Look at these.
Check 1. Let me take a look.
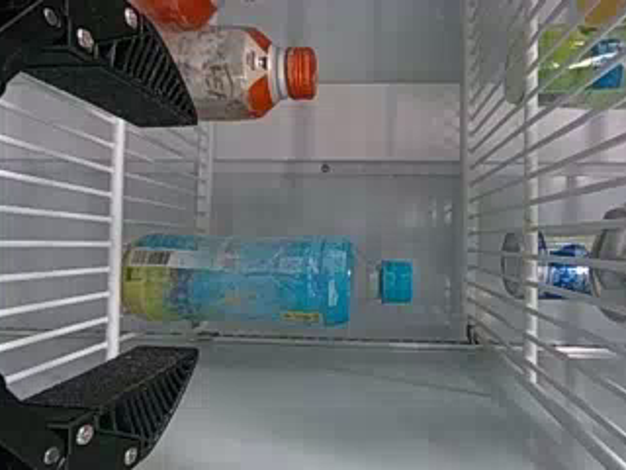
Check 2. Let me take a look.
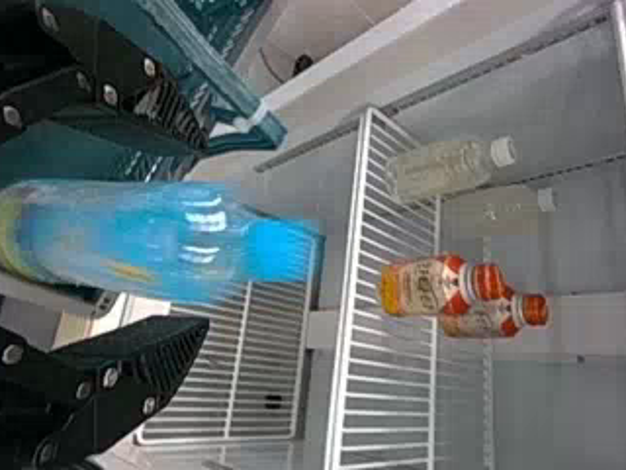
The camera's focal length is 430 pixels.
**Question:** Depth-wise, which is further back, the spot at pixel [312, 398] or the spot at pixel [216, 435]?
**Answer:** The spot at pixel [312, 398]

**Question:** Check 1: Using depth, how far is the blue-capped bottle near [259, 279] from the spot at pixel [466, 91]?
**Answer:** 29.9 cm

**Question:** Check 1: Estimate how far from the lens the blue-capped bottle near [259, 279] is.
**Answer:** 29.0 cm

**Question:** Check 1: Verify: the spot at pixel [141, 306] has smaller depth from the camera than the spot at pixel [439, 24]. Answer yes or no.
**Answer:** Yes

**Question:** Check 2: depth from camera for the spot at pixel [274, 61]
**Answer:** 149.7 cm

